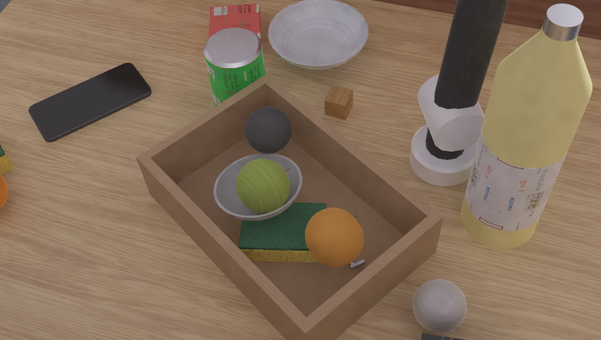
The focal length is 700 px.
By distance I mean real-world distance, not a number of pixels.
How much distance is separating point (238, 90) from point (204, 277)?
24.4cm

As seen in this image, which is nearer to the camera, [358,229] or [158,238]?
[358,229]

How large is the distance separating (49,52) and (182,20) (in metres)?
0.20

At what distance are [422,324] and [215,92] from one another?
15.79 inches

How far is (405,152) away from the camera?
0.90m

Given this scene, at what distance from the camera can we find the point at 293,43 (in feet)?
3.38

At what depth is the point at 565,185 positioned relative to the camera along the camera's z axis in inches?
33.86

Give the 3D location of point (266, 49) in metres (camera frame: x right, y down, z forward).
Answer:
(-0.050, -0.178, 1.030)

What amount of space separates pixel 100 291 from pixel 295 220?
9.36 inches

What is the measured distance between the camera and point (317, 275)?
2.608 feet

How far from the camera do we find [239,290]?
78.9 centimetres

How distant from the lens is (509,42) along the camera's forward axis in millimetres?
1017

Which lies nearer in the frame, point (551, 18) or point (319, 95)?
point (551, 18)

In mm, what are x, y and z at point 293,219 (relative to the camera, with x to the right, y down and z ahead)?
(-8, 57, 804)

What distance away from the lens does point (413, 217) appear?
78.0cm

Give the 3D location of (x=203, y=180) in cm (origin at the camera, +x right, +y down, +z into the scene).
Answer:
(-12.3, 1.3, 88.5)

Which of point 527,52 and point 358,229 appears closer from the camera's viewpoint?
point 527,52

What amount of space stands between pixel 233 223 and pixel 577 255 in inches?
15.90

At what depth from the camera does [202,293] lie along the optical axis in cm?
79.1

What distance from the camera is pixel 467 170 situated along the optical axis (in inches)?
33.39

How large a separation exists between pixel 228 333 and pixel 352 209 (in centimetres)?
21.2

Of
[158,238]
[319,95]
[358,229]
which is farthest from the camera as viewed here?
[319,95]

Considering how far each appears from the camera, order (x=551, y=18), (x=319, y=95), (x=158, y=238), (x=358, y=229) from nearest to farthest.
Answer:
1. (x=551, y=18)
2. (x=358, y=229)
3. (x=158, y=238)
4. (x=319, y=95)
